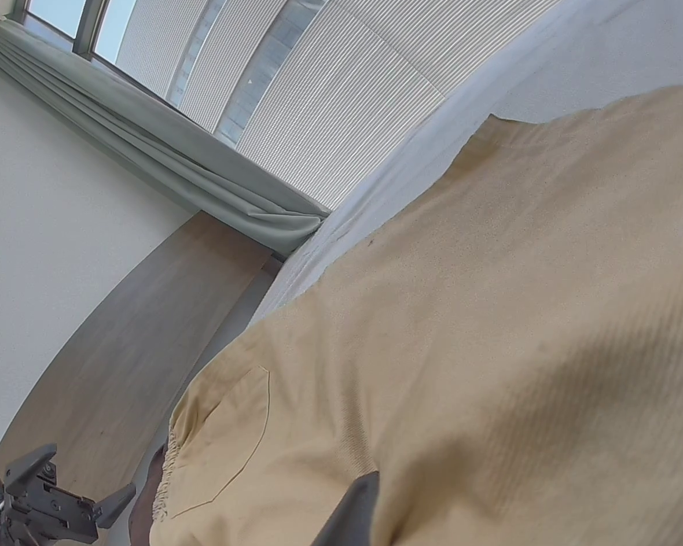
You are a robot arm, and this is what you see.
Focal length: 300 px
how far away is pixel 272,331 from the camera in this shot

9.8 in.

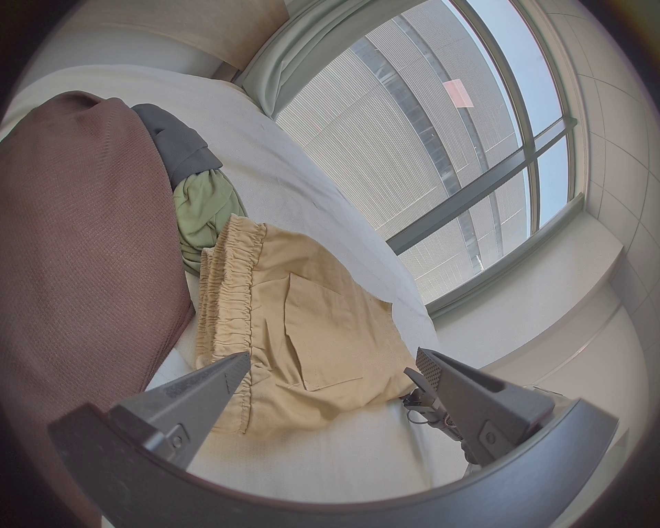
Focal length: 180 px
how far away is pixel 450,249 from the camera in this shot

60.2 in.

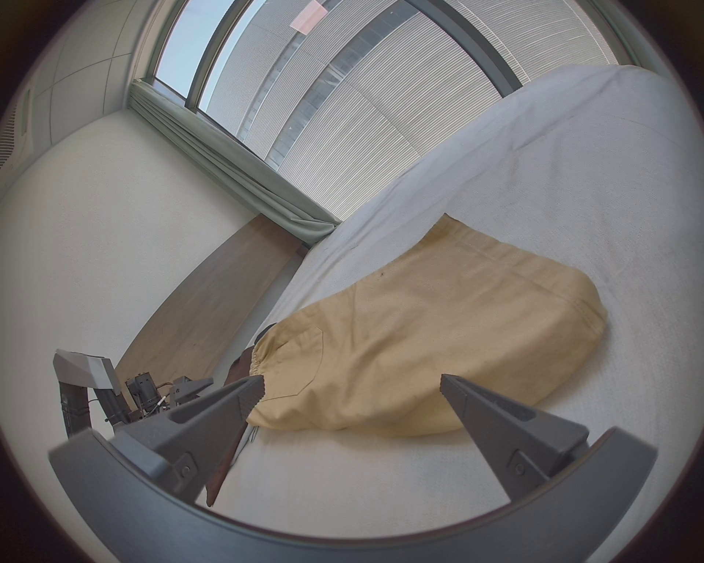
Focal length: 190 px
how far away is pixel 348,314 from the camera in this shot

11.3 in.

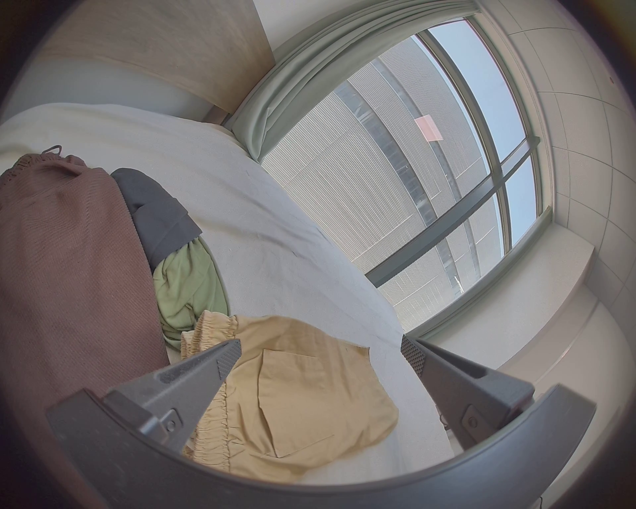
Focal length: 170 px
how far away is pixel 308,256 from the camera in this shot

23.5 in.

